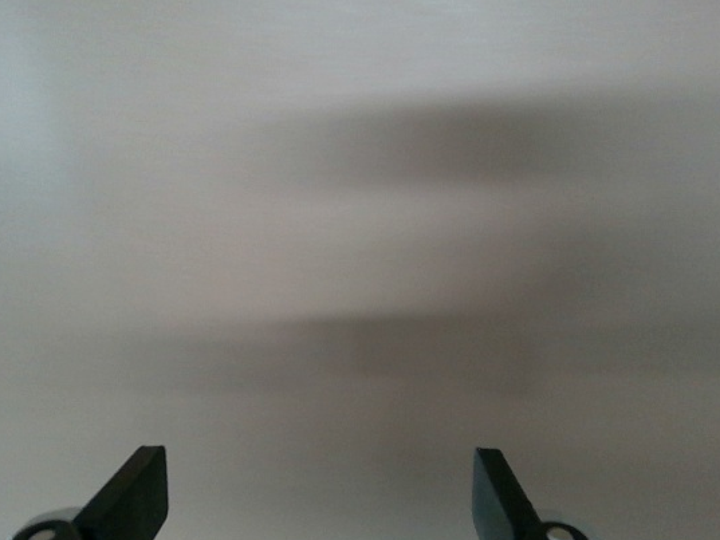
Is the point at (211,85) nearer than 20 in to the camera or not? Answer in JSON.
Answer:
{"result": true}
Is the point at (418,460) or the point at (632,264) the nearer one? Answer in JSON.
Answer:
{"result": "point at (632,264)"}
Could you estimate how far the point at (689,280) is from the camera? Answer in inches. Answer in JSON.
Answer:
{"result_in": 8.0}
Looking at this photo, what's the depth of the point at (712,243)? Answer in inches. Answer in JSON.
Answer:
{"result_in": 7.8}
